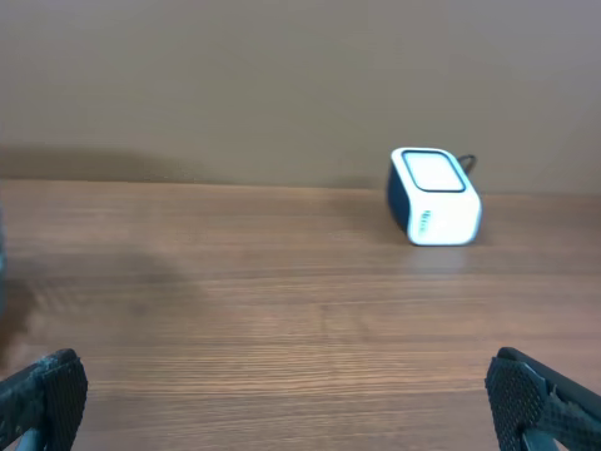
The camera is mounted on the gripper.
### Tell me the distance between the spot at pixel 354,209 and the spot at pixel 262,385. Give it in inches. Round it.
13 inches

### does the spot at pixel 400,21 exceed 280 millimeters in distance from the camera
Yes

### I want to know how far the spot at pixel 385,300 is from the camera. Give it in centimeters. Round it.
40 centimeters

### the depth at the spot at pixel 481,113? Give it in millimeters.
616 millimeters

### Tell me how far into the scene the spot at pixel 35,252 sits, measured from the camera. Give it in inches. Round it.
17 inches

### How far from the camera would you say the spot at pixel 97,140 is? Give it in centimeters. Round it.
58 centimeters

